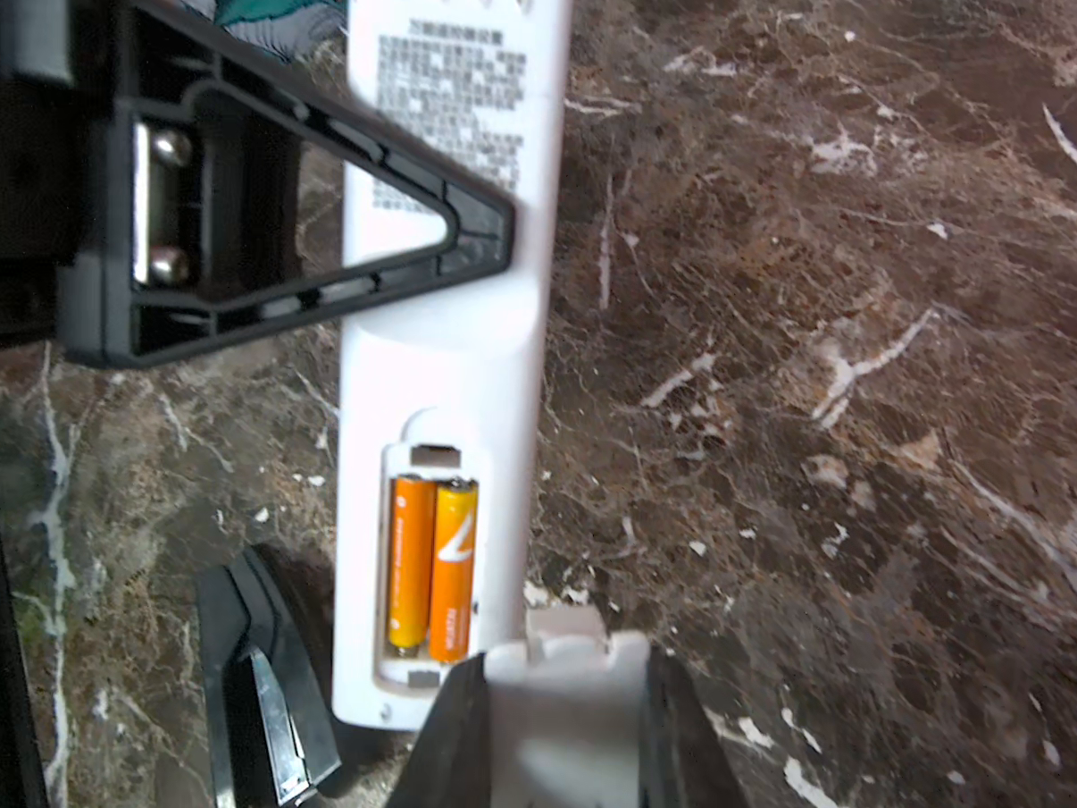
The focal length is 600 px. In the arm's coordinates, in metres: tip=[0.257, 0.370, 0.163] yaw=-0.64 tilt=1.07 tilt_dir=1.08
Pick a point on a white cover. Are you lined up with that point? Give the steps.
White cover: at (566, 667)
Where the gripper would land if it went straight down: (551, 693)
Error right in the image: about 0.005 m
Error up in the image: about 0.002 m
Image right, in the arm's axes = (cos(yaw), sin(yaw)) = (cos(-0.64), sin(-0.64)) = (0.802, -0.597)
Image up, in the arm's axes = (-sin(yaw), cos(yaw)) = (0.597, 0.802)
Move = error right * image right + error up * image up = 0.005 * (0.802, -0.597) + 0.002 * (0.597, 0.802) = (0.005, -0.001) m
Target = tip + move = (0.257, 0.370) + (0.005, -0.001) = (0.262, 0.369) m
Length of the move = sqrt(0.005^2 + (-0.001)^2) = 0.005 m
Lined up (within 0.02 m)? 0.005 < 0.02, so yes
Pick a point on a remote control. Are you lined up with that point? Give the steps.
Remote control: at (450, 361)
Where the gripper would land if it went straight down: (551, 693)
Error right in the image: about -0.027 m
Error up in the image: about 0.066 m
Image right, in the arm's axes = (cos(yaw), sin(yaw)) = (cos(-0.64), sin(-0.64)) = (0.802, -0.597)
Image up, in the arm's axes = (-sin(yaw), cos(yaw)) = (0.597, 0.802)
Move = error right * image right + error up * image up = -0.027 * (0.802, -0.597) + 0.066 * (0.597, 0.802) = (0.018, 0.069) m
Target = tip + move = (0.257, 0.370) + (0.018, 0.069) = (0.275, 0.439) m
Length of the move = sqrt(0.018^2 + 0.069^2) = 0.071 m
Lined up (within 0.02 m)? 0.071 >= 0.02, so no
